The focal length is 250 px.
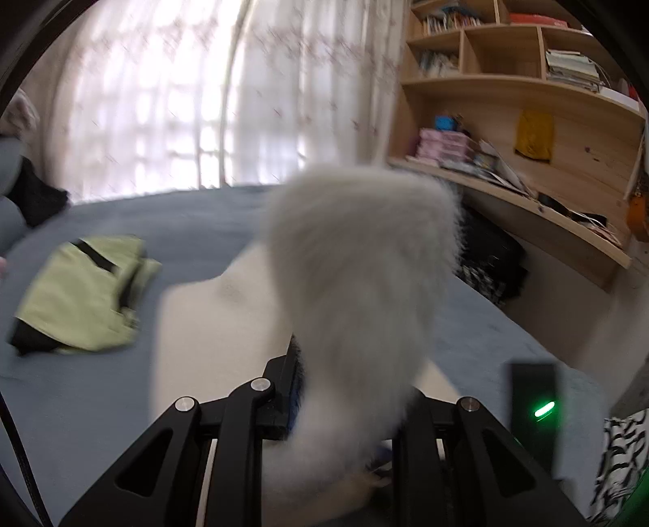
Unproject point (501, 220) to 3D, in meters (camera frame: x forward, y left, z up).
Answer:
(0.886, -0.791, 0.240)

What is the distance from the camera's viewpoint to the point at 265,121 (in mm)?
1063

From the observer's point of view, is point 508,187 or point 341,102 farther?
point 341,102

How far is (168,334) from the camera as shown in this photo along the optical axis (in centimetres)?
30.1

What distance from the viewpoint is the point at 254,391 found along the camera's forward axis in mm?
73

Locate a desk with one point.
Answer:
(581, 182)

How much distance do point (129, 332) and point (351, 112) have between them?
134.4 cm

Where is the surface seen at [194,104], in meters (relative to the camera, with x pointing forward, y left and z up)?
(0.880, 0.617, 0.820)

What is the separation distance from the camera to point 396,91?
1.04m

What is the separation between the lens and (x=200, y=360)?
0.28 metres

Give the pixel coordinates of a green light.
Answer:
(545,409)

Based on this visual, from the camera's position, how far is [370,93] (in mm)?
1094

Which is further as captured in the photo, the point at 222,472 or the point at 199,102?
the point at 199,102

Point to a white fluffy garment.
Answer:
(357, 251)

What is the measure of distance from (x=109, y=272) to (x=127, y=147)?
94.6 centimetres

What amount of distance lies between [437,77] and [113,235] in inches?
56.10

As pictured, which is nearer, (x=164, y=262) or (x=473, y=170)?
(x=164, y=262)

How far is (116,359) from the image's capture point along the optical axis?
0.24 meters

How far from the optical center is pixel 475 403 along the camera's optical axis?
0.06 m

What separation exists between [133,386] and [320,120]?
1339mm

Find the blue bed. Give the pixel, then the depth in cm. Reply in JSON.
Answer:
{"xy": [195, 215], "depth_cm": 72.8}
